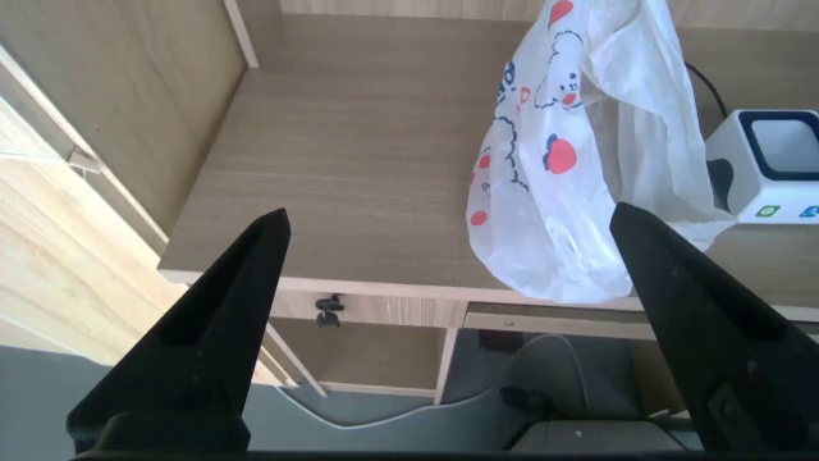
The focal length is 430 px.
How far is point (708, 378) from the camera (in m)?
0.086
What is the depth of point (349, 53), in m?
0.624
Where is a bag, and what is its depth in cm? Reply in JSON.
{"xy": [577, 153], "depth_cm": 32.0}
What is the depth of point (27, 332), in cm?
87.4
